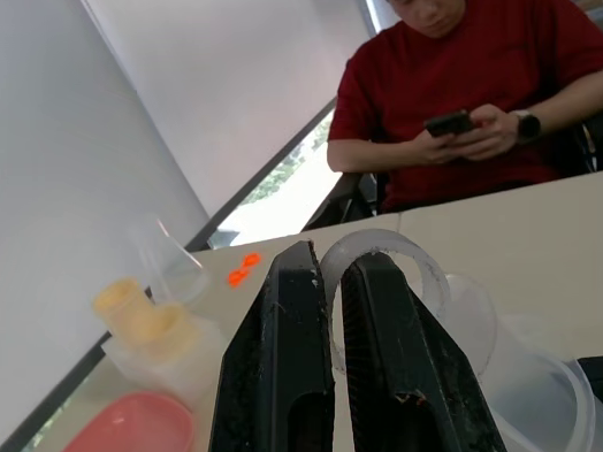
[request] The red shirt located at (468, 69) — depth?
(1) 30 centimetres
(2) 95 centimetres
(3) 17 centimetres
(4) 53 centimetres
[reply] (2) 95 centimetres
[request] The plunger located at (381, 239) — depth?
(1) 9 centimetres
(2) 5 centimetres
[reply] (1) 9 centimetres
[request] The spot at (361, 181) — depth?
(1) 108 centimetres
(2) 231 centimetres
[reply] (1) 108 centimetres
[request] The spot at (449, 29) — depth?
(1) 45 centimetres
(2) 97 centimetres
[reply] (2) 97 centimetres
[request] The spot at (189, 397) — depth?
(1) 61 centimetres
(2) 43 centimetres
[reply] (2) 43 centimetres
[request] The spot at (342, 112) — depth?
(1) 107 centimetres
(2) 67 centimetres
(3) 171 centimetres
[reply] (1) 107 centimetres
